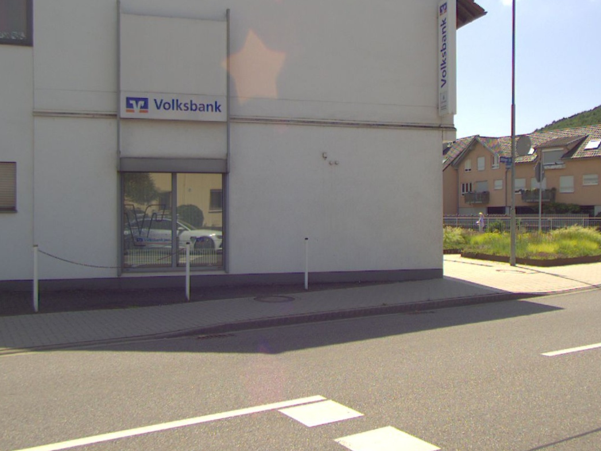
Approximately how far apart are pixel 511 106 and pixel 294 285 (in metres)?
9.62

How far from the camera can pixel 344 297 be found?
9791mm

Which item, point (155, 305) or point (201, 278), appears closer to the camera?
point (155, 305)

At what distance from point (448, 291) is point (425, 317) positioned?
2067 millimetres

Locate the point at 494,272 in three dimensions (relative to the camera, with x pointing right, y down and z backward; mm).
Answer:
(4528, 1060, -13443)

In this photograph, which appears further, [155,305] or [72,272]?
[72,272]

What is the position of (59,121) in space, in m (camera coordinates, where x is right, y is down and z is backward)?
(-4.64, -1.92, -10.69)

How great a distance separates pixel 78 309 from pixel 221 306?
2207 millimetres

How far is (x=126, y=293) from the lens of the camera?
1035cm

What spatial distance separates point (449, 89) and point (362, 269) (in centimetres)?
427

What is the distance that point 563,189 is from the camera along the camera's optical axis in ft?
185

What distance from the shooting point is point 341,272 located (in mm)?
12334

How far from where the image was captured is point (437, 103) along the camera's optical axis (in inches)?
507

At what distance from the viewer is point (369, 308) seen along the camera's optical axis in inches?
362

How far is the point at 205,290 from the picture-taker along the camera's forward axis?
10700 mm

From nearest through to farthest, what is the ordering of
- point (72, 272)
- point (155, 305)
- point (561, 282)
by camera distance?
1. point (155, 305)
2. point (72, 272)
3. point (561, 282)

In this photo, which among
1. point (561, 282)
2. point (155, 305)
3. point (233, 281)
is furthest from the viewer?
point (561, 282)

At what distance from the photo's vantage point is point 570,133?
57601 millimetres

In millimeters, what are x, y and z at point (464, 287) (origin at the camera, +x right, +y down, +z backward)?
(3111, 1139, -10960)

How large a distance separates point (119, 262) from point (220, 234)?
6.76 ft

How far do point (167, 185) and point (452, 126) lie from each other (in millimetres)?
6556

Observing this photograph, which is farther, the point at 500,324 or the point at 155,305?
the point at 155,305

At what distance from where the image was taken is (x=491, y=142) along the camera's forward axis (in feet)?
208
